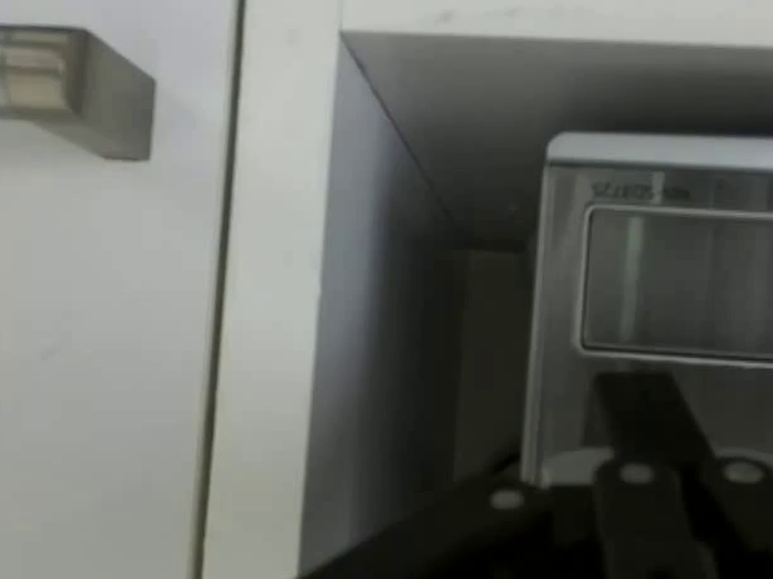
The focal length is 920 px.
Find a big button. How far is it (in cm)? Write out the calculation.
Location: (754, 288)
Edge pixels: (752, 364), (760, 215)
Size in the image = sqrt((760 - 752)^2 + (364 - 215)^2) = 149 px
Actual size ≈ 3.0 cm
Distance from the camera = focal length * actual size / size in the image = 920 * 3.0 / 149 = 18.5 cm
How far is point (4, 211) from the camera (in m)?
0.183
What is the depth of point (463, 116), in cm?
23.0
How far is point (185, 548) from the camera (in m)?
0.179
